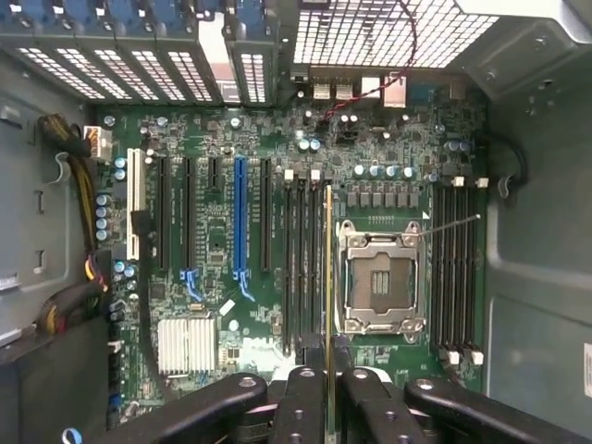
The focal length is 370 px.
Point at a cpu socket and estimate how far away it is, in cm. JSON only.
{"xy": [381, 265], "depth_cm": 30.2}
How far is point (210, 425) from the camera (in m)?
0.085
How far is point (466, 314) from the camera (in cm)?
30.6
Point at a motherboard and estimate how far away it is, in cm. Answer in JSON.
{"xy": [301, 221], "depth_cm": 29.8}
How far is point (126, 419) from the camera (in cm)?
28.9
